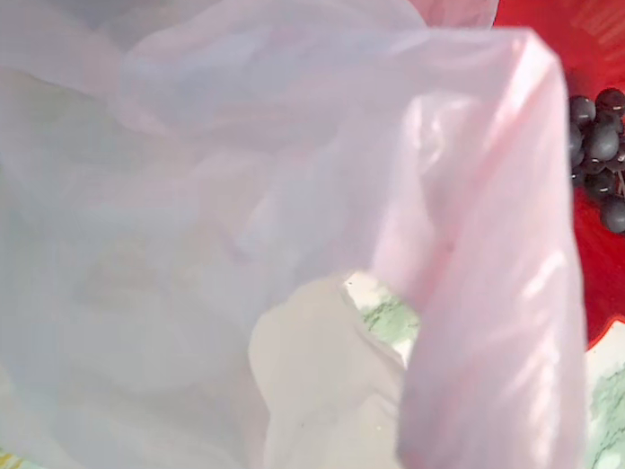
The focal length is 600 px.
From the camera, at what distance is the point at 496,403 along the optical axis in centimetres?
7.3

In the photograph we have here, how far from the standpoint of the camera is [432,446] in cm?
7.8

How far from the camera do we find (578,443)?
0.07 metres

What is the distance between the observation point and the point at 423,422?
0.08 m

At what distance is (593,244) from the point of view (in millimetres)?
335
